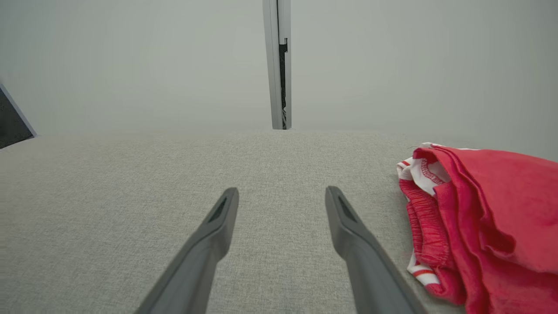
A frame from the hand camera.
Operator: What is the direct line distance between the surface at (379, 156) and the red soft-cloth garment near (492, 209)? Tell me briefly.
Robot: Roughly 7.3 in in a straight line.
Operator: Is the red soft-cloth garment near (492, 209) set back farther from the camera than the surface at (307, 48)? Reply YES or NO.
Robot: NO
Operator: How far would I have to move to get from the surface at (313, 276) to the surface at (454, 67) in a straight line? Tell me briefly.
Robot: I'd say 27.5 in.
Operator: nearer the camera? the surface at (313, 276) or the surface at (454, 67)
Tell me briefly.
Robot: The surface at (313, 276) sits closer.
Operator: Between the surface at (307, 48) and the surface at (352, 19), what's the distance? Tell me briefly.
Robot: 5.1 in
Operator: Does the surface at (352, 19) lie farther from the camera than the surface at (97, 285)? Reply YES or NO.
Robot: YES
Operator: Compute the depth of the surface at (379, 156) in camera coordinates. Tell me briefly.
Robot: The surface at (379, 156) sits about 12.4 in away.
